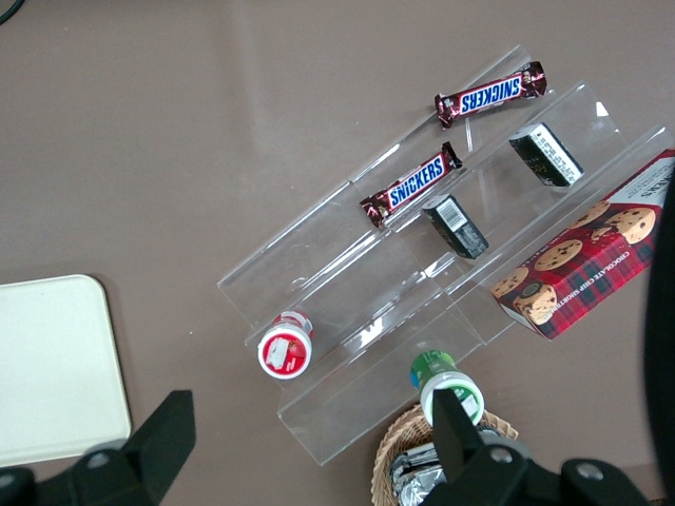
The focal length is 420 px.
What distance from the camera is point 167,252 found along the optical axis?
0.582 metres

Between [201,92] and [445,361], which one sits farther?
[201,92]

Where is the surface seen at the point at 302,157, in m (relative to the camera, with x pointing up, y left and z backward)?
(0.128, 0.058, -0.577)

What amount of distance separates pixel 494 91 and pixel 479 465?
0.516 meters

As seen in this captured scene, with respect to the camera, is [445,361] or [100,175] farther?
[100,175]

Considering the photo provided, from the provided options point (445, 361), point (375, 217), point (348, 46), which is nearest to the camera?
point (445, 361)

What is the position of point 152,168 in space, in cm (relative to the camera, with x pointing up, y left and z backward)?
(11.1, 26.1, -57.2)

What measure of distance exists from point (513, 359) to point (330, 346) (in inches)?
10.37

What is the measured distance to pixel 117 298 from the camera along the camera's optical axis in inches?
23.11

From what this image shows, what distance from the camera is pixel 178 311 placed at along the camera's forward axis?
0.590 m

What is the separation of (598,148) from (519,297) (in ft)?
0.848

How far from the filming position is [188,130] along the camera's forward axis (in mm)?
568

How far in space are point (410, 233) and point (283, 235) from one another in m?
0.179

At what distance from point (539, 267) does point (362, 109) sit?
12.24 inches

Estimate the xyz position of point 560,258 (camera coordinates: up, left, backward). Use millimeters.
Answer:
(-9, -208, -404)

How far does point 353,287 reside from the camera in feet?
1.932

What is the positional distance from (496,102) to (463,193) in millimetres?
122

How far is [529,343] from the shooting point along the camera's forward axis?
601 millimetres

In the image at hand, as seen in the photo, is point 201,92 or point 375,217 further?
point 201,92

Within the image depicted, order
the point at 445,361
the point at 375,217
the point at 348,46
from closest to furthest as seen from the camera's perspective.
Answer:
the point at 445,361
the point at 375,217
the point at 348,46

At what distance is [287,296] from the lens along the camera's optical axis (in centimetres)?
58.6

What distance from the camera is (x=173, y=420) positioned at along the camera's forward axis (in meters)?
0.122

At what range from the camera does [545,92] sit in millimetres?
522
